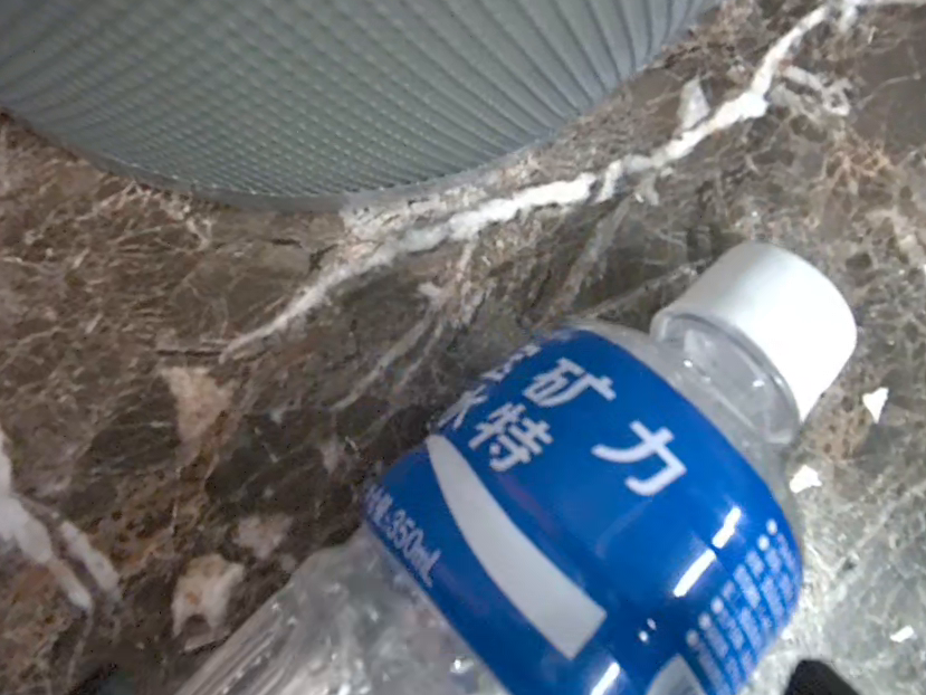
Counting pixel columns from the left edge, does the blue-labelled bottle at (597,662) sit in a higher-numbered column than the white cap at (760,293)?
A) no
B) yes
A) no

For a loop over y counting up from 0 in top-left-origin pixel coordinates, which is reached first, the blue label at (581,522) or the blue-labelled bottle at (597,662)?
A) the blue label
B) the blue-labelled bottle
A) the blue label

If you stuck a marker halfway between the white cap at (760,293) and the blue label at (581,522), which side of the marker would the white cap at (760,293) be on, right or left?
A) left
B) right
B) right

